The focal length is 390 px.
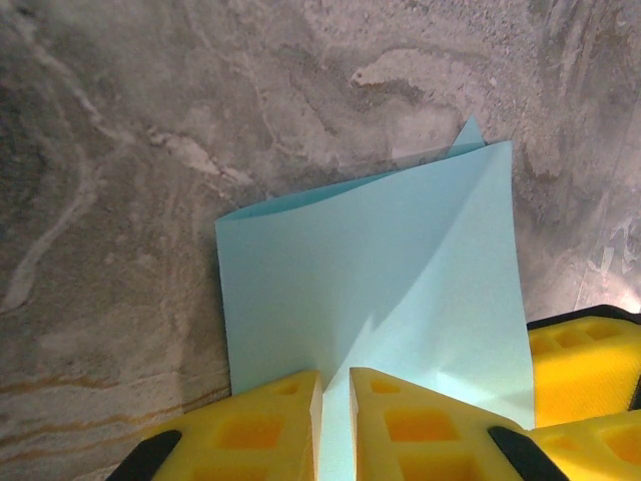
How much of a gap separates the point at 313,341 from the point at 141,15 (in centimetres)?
6.7

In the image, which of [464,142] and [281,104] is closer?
[281,104]

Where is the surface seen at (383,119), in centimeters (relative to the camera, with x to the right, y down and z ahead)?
(1.2, -2.5, 8.2)

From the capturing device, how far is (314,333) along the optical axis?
0.087 m

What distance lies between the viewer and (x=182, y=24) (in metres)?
0.052

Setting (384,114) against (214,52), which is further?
(384,114)

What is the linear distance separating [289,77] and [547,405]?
132mm

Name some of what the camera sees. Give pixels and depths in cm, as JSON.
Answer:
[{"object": "paper", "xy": [382, 271], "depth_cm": 9.6}]

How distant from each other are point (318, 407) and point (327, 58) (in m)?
0.071

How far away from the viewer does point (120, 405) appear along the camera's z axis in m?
0.062

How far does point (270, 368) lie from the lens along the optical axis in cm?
8.1

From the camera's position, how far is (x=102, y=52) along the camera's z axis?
1.85 inches

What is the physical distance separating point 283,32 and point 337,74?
13 millimetres

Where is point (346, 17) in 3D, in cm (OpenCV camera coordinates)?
(0.4, -3.9, 6.8)

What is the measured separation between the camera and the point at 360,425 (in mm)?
65

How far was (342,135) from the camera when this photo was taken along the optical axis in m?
0.076

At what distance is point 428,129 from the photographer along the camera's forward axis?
0.093m

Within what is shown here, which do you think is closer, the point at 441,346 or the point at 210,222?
the point at 210,222
